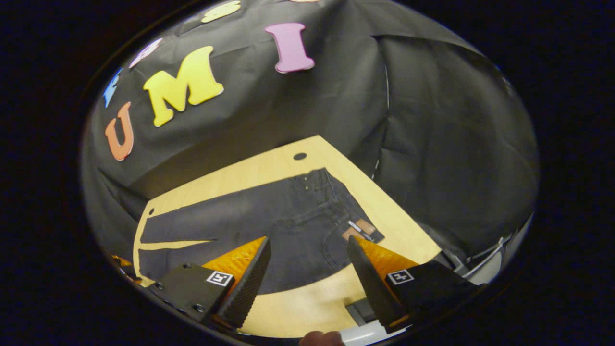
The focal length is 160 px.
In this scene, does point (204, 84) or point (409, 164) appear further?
point (409, 164)

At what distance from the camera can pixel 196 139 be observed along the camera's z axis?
0.51 metres

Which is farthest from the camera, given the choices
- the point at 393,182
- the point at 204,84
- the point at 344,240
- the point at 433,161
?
the point at 393,182

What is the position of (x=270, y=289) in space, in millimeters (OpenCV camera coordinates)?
(-72, 241, 211)

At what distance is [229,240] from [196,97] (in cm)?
59.2

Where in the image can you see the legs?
(192,230)

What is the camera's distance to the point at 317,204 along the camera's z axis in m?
0.37

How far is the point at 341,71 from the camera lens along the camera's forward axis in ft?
1.73

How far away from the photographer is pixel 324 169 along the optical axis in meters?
0.47

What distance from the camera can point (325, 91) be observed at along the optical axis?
0.57 meters

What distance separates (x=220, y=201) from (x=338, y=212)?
1.201 ft

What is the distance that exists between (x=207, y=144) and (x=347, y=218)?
620 millimetres

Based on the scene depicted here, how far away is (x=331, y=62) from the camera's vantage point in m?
0.49

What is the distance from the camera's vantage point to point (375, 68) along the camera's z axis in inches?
20.94

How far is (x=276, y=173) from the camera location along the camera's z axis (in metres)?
0.52

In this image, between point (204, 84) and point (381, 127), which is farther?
point (381, 127)

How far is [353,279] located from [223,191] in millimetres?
497

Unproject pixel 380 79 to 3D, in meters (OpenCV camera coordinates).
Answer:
(0.365, -0.561, 0.575)
